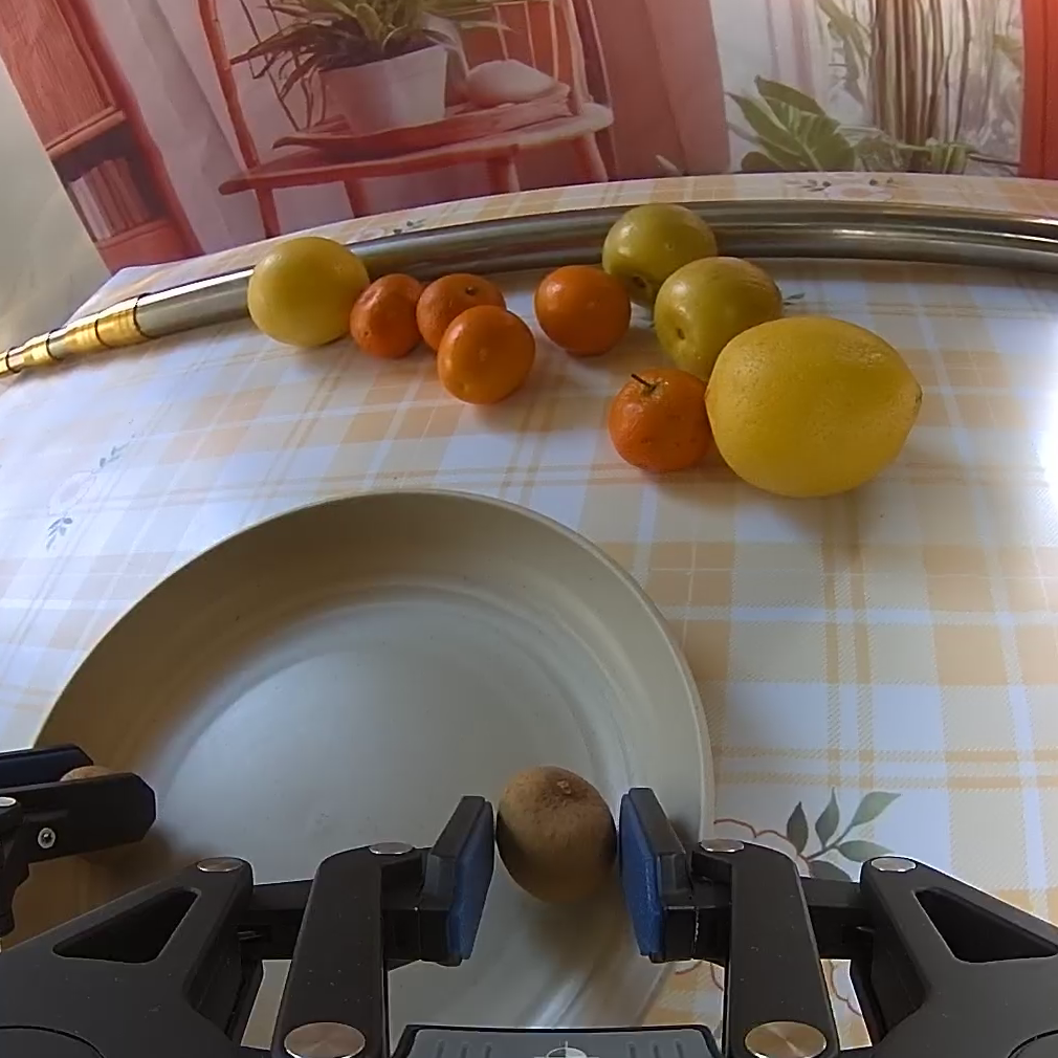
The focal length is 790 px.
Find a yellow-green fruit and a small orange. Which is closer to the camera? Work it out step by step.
Yellow-green fruit: at (305, 287), depth ≈ 32.3 cm
Small orange: at (583, 310), depth ≈ 28.6 cm
Comparison: 28.6 < 32.3
Closer to the camera: small orange
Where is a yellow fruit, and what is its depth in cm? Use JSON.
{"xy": [811, 400], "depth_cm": 20.0}
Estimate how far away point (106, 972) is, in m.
0.060
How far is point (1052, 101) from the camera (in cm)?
47.2
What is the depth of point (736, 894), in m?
0.085
